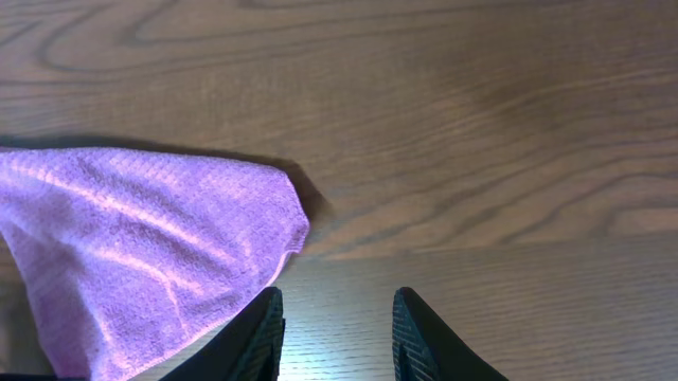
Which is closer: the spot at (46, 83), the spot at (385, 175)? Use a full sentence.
Of the two, the spot at (46, 83) and the spot at (385, 175), the one nearest the camera is the spot at (385, 175).
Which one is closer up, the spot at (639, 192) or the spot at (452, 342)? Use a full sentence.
Measured from the camera, the closer of the spot at (639, 192) and the spot at (452, 342) is the spot at (452, 342).
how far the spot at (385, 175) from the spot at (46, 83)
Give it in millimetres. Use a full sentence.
Measured in 3D, the distance from the spot at (385, 175) to the spot at (46, 83) is 378 mm.
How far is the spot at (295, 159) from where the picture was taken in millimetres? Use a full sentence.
The spot at (295, 159) lies at roughly 308 mm from the camera.
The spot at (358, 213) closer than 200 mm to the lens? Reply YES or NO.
NO
